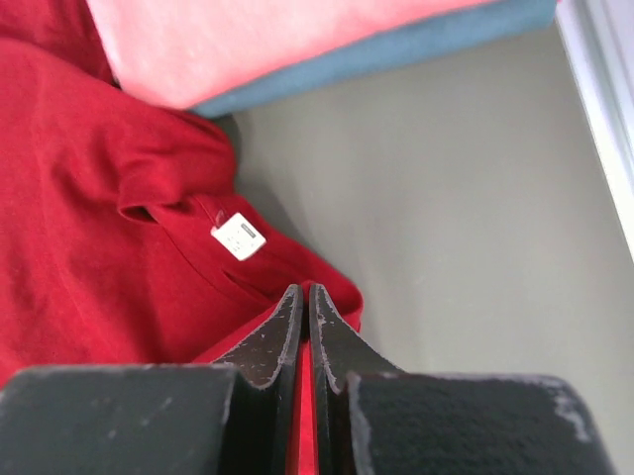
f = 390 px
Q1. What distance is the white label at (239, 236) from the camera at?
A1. 222 millimetres.

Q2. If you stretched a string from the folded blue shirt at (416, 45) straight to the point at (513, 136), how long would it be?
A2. 87 millimetres.

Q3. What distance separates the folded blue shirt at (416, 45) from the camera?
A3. 204 millimetres.

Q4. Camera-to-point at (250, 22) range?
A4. 189 millimetres.

